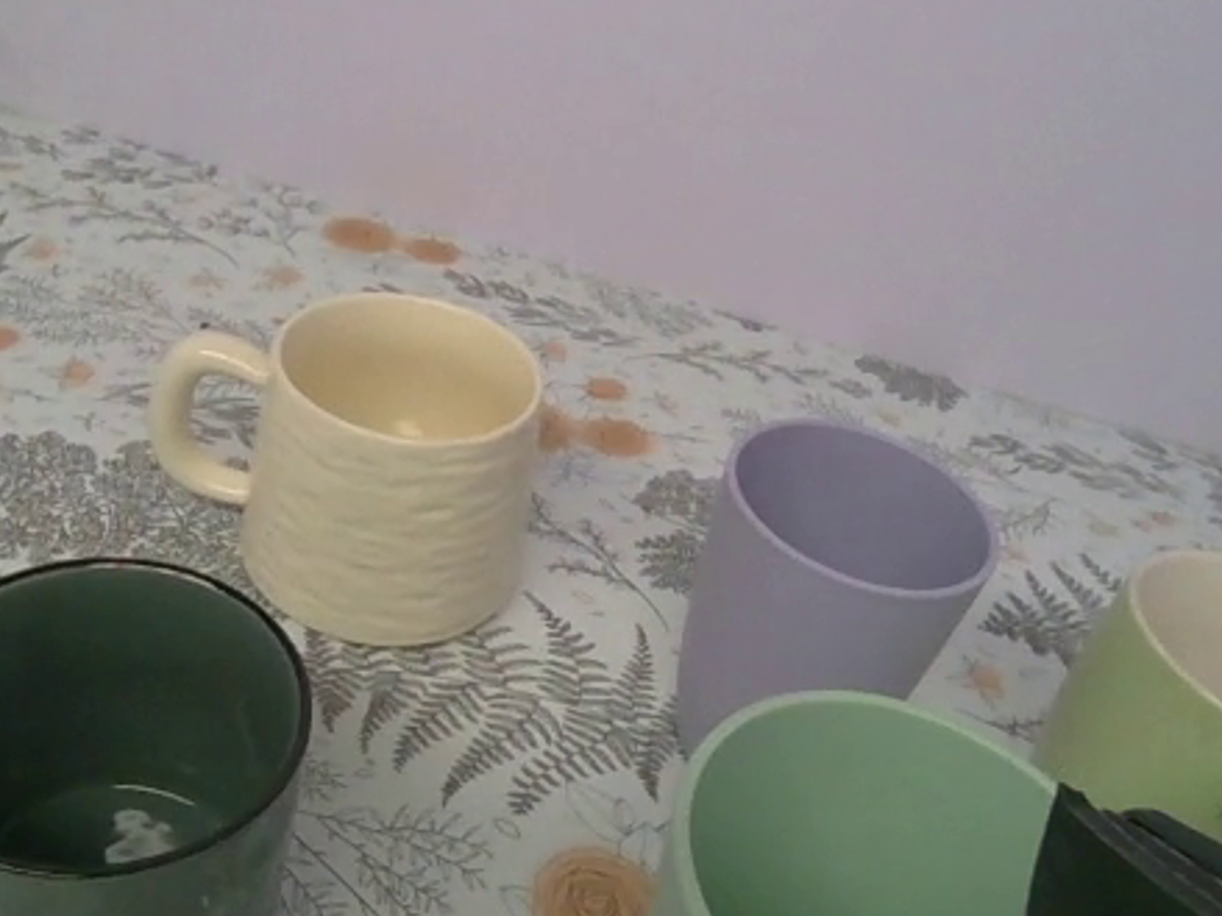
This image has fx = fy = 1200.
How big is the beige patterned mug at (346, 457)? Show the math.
True span ≈ 11.9 cm
Edge pixels: (346, 296), (346, 638)
Span in the image = 638 - 296 = 342 px
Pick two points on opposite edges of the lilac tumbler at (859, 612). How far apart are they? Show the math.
True span ≈ 7.2 cm
Edge pixels: (696, 568), (948, 636)
Span in the image = √((948 - 696)² + (636 - 568)²) = 261 px
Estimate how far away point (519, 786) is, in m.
0.368
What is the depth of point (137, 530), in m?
0.430
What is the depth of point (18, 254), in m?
0.570
